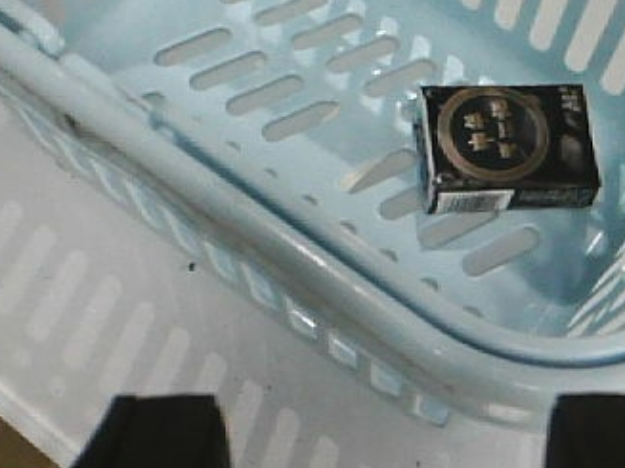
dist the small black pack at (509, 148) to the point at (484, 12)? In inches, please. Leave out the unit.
2.9

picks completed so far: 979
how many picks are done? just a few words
979 picks

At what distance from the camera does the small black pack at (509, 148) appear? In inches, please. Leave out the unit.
15.5

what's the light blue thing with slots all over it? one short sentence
It's a plastic basket.

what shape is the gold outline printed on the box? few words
a circular ring

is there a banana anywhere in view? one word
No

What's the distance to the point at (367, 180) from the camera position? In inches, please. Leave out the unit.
16.5

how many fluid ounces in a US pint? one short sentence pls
A US pint is 16 US fluid ounces.

